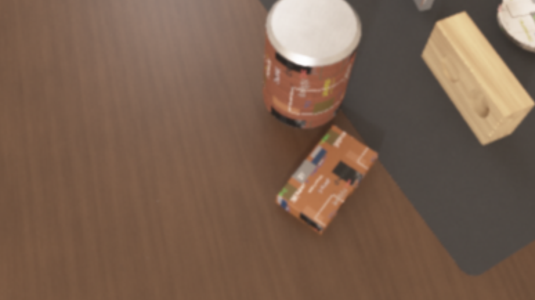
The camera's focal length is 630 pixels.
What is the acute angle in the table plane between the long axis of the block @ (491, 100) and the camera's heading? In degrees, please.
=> 29
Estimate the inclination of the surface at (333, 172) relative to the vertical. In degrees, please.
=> 90
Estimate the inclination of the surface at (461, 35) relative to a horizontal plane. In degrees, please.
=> 0
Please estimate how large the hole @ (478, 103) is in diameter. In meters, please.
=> 0.026
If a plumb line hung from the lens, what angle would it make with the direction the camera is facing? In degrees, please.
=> 26
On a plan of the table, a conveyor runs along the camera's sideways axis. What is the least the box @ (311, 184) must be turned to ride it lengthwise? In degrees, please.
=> 53
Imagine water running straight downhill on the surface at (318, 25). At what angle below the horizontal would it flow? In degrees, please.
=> 0
